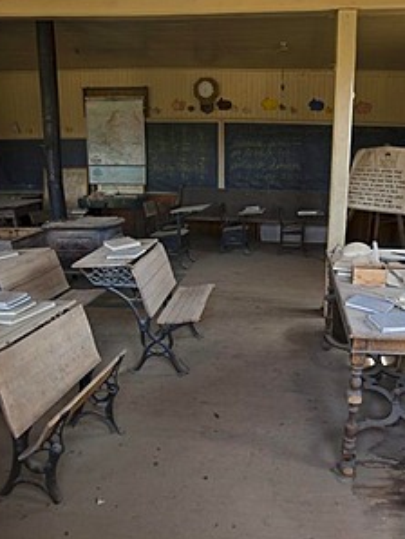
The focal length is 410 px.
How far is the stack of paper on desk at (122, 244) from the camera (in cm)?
315.8
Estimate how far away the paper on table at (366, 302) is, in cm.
206.6
